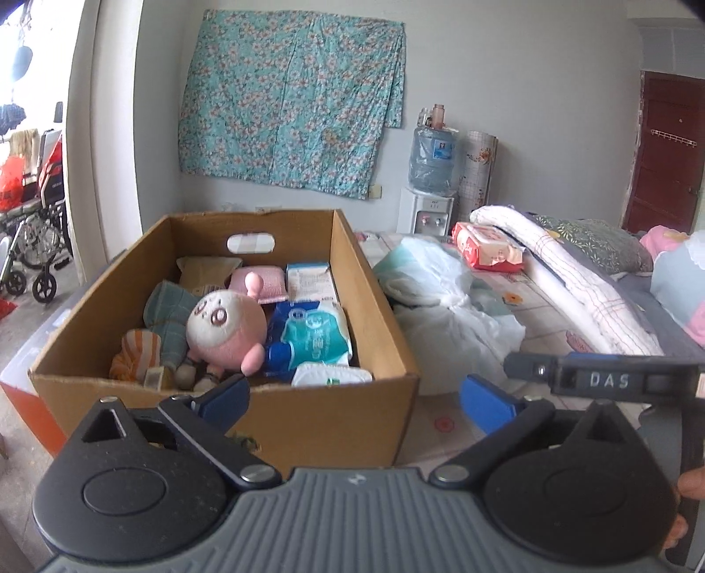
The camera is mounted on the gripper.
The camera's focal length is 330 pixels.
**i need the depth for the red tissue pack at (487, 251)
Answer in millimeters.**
632 millimeters.

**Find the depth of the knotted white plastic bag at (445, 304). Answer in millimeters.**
349 millimeters.

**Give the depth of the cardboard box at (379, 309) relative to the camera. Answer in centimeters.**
26.5 centimeters.

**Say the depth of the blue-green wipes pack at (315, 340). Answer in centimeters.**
32.7 centimeters.

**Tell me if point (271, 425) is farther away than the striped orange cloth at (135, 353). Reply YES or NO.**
NO.

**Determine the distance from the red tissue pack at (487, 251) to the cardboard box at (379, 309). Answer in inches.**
17.9 inches.

